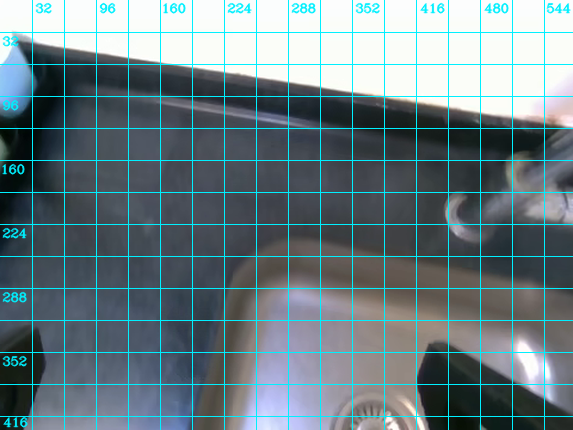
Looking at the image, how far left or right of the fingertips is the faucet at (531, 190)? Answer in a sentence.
The left/right gap between the gripper fingers and the faucet at (531, 190) measures 22.4 cm to the right.
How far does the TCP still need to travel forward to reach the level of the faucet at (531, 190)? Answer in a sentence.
Looking down the gripper's axis, the fingertips are behind the faucet at (531, 190) by 20.4 cm.
